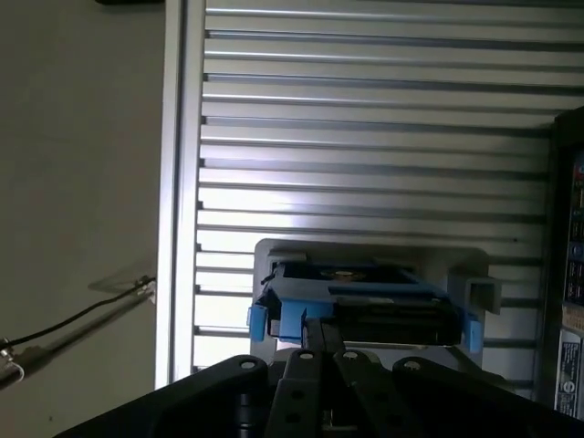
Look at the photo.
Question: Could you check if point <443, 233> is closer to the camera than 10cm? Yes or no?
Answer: No.

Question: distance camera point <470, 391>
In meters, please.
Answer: 0.100

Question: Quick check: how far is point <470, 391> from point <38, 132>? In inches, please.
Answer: 55.8

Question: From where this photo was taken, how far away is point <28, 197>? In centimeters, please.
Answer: 115.9

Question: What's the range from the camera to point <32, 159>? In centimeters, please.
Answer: 116.1

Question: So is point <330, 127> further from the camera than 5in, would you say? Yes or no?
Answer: Yes.

